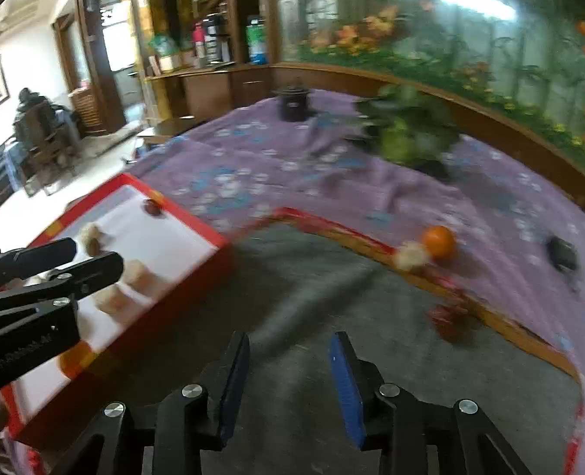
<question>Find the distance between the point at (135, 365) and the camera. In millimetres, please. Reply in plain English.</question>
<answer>Looking through the camera, the point at (135, 365) is about 155 mm away.</answer>
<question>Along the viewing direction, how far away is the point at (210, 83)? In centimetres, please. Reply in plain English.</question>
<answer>From the viewpoint of this photo, the point at (210, 83) is 134.2 cm away.</answer>
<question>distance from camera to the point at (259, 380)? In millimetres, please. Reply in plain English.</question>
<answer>The point at (259, 380) is at a depth of 155 mm.</answer>
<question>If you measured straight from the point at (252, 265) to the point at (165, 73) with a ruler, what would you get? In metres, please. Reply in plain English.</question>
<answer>The distance of the point at (252, 265) from the point at (165, 73) is about 1.951 m.</answer>
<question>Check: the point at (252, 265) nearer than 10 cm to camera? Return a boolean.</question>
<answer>False</answer>
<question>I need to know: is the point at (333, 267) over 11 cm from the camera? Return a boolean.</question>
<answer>True</answer>
